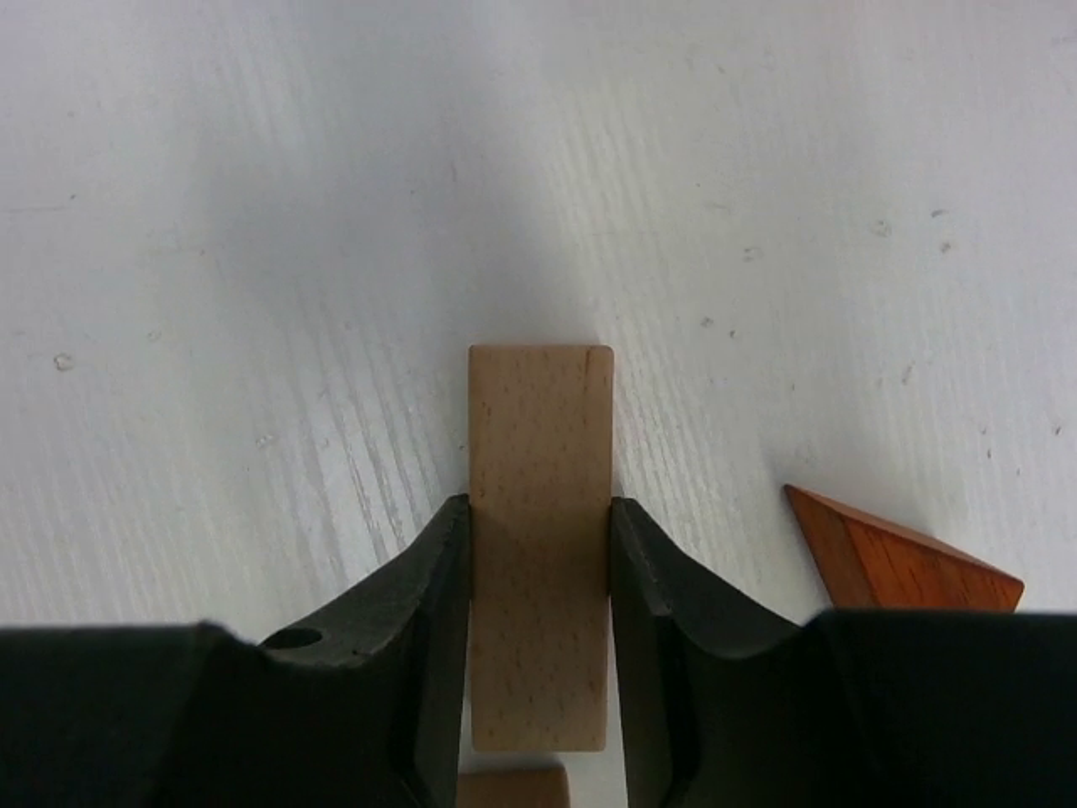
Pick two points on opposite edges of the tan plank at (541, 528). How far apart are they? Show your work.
Real span ≈ 8.4 cm
Edges: (541, 347), (541, 749)
Span in the image = 749 - 347 = 402 px
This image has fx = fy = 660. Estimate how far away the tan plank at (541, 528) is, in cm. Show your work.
Distance = focal length × real span / span in the image = 660 × 8.4 / 402 = 13.8 cm
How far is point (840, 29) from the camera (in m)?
0.143
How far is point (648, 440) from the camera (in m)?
0.151
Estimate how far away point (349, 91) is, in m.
0.139
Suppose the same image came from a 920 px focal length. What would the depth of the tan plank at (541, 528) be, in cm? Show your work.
Distance = focal length × real span / span in the image = 920 × 8.4 / 402 = 19.2 cm
